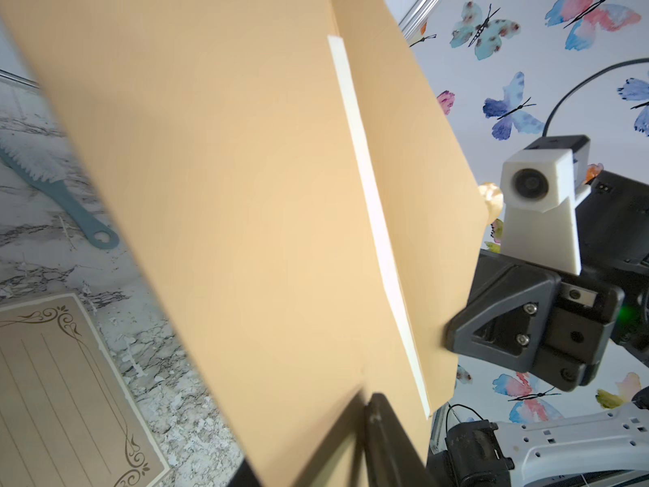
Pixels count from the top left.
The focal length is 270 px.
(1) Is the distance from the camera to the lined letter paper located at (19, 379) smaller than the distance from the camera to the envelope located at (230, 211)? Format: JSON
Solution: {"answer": false}
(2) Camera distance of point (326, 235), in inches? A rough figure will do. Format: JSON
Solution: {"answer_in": 3}
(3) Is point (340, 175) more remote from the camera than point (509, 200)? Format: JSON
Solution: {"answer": false}
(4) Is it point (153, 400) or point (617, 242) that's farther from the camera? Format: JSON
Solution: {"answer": "point (153, 400)"}
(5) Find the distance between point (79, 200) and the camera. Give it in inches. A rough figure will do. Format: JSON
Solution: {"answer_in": 13}
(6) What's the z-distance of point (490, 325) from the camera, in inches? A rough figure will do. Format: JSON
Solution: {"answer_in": 6}
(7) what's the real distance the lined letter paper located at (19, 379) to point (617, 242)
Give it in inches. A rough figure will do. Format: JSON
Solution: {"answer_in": 18}
